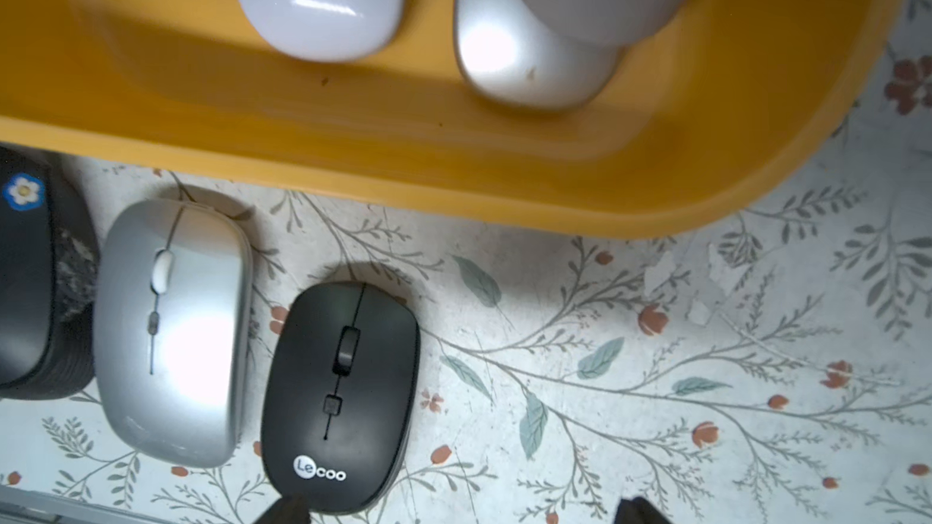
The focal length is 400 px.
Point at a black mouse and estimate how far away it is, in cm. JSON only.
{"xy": [346, 357], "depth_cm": 15.6}
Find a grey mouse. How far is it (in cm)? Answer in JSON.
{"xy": [175, 271], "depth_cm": 15.3}
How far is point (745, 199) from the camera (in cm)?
9.3
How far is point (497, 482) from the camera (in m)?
0.193
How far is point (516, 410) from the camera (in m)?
0.183
